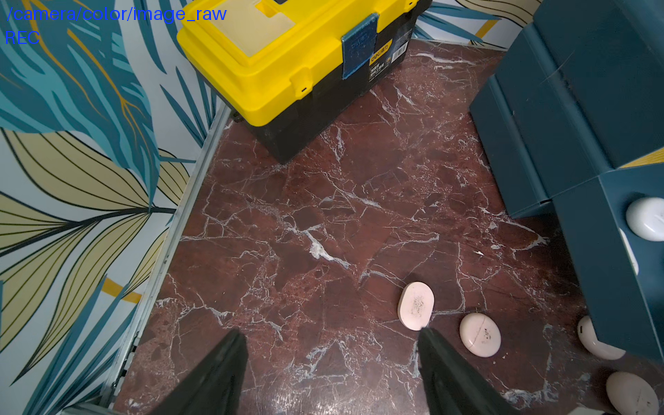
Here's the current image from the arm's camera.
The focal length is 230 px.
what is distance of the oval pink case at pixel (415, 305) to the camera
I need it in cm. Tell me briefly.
31.1 cm, roughly.
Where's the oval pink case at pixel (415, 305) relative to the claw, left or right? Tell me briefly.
Hmm, right.
